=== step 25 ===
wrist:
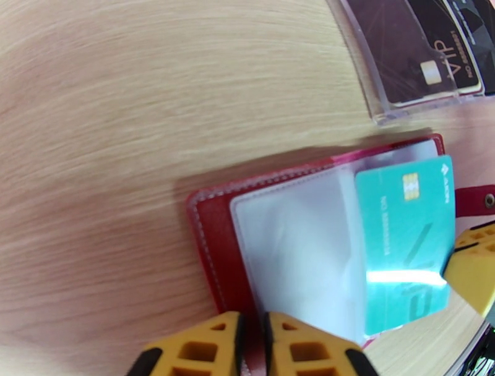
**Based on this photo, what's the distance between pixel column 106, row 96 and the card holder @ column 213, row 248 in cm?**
6.7 centimeters

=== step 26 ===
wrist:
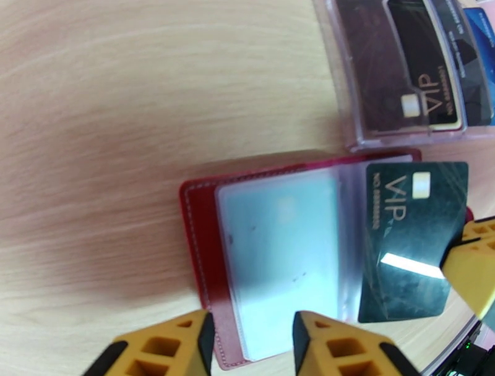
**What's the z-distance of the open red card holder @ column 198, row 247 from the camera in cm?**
10.8 centimeters

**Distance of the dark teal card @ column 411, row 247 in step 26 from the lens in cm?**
10.6 centimeters

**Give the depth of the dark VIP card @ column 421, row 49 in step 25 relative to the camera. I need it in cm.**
8.5 centimeters

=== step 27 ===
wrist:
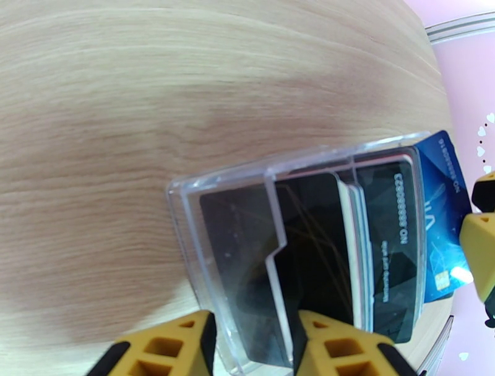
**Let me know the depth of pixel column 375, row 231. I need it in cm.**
8.6 centimeters

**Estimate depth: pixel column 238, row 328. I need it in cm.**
10.9 centimeters

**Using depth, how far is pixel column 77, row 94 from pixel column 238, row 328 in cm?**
12.4 centimeters

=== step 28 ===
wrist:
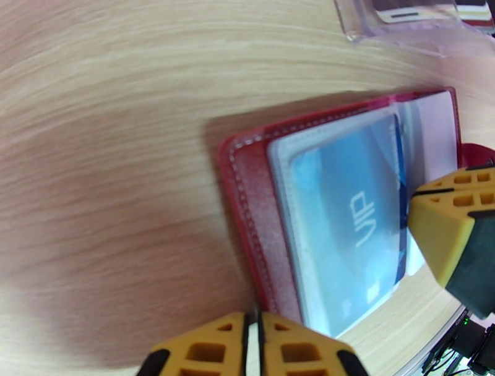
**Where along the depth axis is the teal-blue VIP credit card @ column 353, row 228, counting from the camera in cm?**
8.8 centimeters

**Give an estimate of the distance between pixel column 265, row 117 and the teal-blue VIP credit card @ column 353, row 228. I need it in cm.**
4.9 centimeters

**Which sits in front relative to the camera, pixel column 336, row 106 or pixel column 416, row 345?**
pixel column 336, row 106

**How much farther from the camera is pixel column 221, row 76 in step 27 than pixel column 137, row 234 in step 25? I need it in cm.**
3.2 centimeters

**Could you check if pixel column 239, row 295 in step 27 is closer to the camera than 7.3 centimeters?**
no

